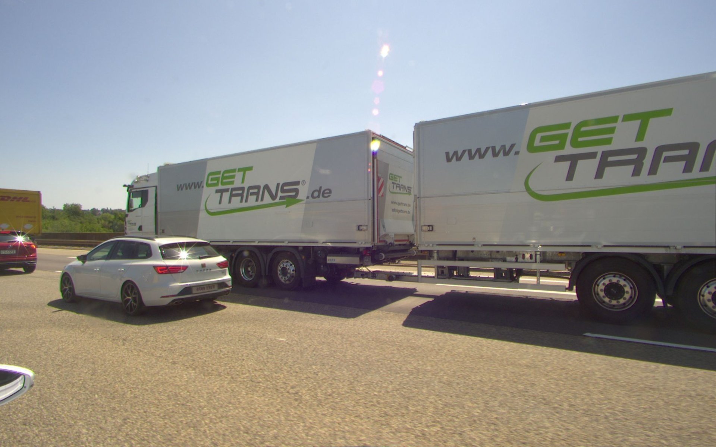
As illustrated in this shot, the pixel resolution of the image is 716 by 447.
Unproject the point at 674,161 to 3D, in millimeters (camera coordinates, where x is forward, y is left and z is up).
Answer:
(5395, -4648, 981)

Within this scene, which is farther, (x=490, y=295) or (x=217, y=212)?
(x=217, y=212)

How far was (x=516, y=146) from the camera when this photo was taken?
6530mm

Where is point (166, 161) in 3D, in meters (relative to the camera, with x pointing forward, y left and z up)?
(12.41, 6.52, 2.23)

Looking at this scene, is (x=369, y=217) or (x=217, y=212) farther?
(x=217, y=212)

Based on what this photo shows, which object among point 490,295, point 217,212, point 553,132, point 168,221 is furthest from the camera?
point 168,221

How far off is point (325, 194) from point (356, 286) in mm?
2872

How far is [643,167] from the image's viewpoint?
5.57 metres

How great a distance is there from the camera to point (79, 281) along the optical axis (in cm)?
776

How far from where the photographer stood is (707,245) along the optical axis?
5.18 metres

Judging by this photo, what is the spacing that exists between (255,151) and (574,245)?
775 cm

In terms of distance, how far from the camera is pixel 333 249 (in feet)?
30.5

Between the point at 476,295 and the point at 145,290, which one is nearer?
the point at 145,290

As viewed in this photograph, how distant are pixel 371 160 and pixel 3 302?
27.7 ft

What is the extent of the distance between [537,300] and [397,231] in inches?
135

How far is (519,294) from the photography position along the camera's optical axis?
882 centimetres

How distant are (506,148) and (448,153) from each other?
1.06 m

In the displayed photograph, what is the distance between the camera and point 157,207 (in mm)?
12377

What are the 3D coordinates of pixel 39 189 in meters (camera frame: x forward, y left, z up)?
(23.51, 20.46, 2.51)

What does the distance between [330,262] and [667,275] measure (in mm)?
6373

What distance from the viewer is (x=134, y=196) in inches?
523

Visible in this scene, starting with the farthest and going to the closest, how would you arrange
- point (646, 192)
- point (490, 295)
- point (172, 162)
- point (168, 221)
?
point (172, 162)
point (168, 221)
point (490, 295)
point (646, 192)

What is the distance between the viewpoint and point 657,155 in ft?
18.1
